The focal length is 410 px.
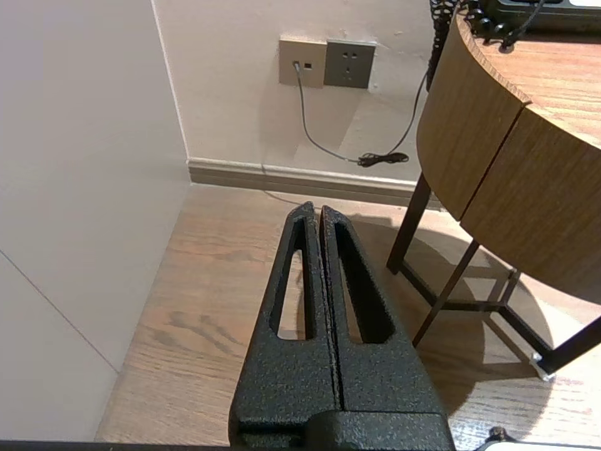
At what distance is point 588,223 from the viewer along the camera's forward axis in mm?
342

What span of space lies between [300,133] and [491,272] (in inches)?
20.63

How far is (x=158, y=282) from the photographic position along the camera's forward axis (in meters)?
0.851

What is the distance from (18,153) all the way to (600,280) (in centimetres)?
60.5

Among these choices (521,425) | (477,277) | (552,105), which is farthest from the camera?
(477,277)

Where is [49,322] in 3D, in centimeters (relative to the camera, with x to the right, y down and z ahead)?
(-33.6, 12.9, 52.0)

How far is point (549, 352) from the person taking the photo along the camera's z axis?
0.742m

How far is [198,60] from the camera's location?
0.784 m

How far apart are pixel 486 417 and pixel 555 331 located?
249 mm

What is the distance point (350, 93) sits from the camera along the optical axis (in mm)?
807

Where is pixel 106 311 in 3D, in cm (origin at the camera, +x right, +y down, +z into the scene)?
(-32.8, 14.4, 66.4)

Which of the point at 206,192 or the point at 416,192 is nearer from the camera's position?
the point at 416,192

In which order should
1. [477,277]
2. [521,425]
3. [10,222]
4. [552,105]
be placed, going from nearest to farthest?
1. [552,105]
2. [10,222]
3. [521,425]
4. [477,277]

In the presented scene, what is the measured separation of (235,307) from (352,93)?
0.488 meters

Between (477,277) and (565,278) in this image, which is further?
(477,277)

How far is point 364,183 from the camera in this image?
3.247 feet

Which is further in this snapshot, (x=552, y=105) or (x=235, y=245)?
(x=235, y=245)

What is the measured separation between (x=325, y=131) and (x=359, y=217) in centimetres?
23.4

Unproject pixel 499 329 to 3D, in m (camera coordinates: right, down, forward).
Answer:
(0.401, 0.211, 0.829)

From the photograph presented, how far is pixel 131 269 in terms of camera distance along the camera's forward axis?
74.3 cm

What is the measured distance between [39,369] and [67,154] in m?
0.286

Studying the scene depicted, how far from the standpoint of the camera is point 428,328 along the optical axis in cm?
82.5

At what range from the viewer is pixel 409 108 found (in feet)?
2.691
